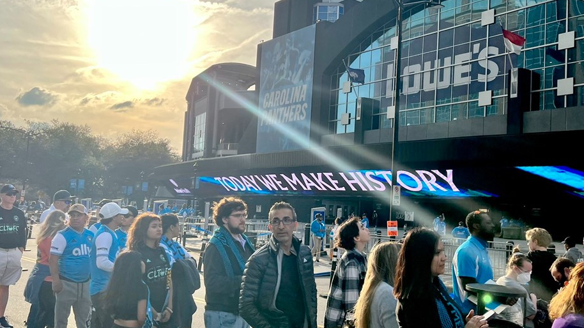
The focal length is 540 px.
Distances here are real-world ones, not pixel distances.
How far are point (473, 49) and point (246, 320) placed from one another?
26.5m

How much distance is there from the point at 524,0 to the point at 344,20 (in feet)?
39.7

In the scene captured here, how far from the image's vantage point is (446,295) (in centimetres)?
330

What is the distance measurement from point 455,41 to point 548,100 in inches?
256

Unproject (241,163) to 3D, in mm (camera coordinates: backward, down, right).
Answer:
(-37682, -66, -3523)

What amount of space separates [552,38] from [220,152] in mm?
39496

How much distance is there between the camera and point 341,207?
129 ft

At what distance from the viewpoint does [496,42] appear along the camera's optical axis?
87.8 ft

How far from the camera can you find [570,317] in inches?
115

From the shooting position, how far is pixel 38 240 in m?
7.97

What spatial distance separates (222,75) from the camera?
6463 cm

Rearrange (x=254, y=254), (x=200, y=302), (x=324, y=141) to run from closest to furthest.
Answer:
(x=254, y=254)
(x=200, y=302)
(x=324, y=141)

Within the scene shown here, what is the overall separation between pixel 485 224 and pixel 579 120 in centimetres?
2064

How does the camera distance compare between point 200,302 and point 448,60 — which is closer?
point 200,302

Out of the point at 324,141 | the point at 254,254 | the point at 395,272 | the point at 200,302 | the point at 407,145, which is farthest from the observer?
the point at 324,141

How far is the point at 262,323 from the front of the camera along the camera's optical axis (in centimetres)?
407

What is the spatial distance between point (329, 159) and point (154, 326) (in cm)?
2470

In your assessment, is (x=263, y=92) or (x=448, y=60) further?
(x=263, y=92)

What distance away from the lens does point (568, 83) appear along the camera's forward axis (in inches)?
926

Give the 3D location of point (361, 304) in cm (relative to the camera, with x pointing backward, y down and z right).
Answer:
(-363, 96, 48)

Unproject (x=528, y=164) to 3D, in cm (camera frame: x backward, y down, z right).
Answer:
(-2208, 4, 991)

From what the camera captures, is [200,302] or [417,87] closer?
[200,302]

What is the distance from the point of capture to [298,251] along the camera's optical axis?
4426mm
